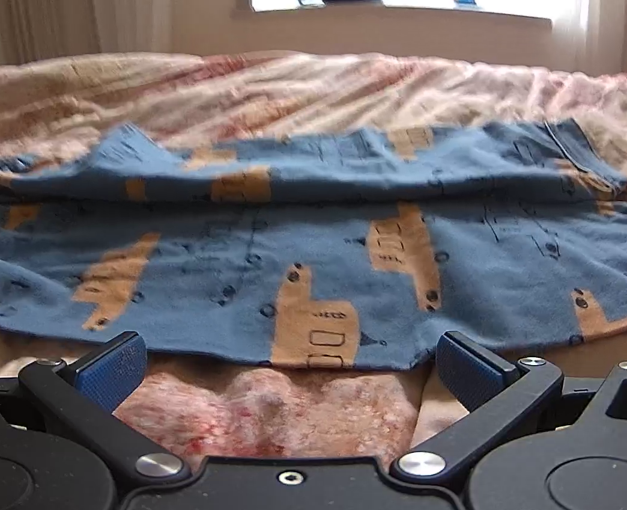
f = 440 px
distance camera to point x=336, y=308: 23 cm
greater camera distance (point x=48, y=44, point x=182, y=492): point x=48, y=44
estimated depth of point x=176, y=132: 47 cm
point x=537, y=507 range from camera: 5 cm
